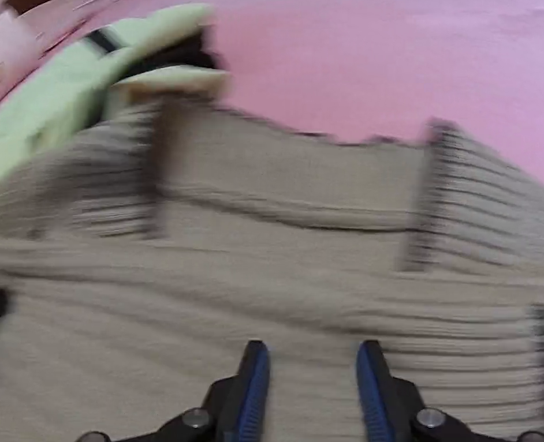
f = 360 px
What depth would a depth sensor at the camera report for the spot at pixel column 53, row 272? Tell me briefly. The spot at pixel column 53, row 272 is at a depth of 159 mm.
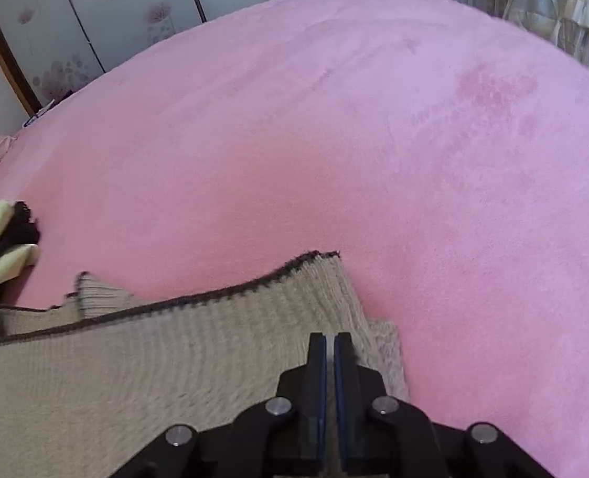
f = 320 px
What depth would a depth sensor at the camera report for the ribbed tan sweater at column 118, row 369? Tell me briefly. The ribbed tan sweater at column 118, row 369 is at a depth of 158 mm.
